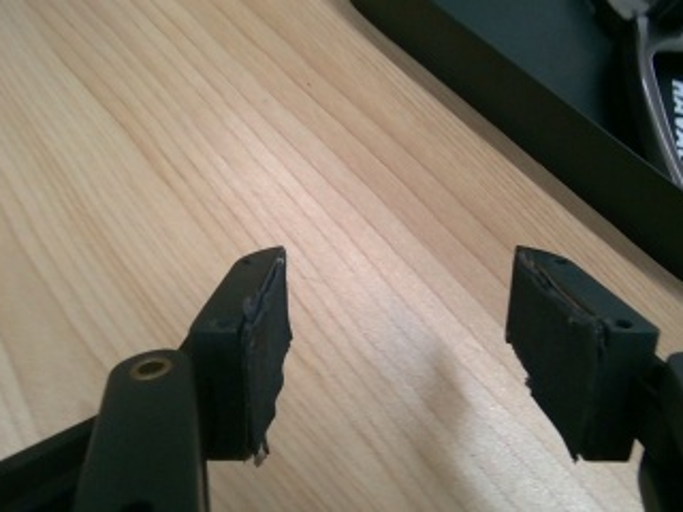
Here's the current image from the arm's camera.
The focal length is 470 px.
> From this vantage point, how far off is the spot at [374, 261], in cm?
around 15 cm
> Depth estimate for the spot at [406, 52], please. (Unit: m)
around 0.19 m
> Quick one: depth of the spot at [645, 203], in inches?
around 6 in
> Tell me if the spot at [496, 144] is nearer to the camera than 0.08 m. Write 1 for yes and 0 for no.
0
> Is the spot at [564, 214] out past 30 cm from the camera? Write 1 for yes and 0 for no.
0
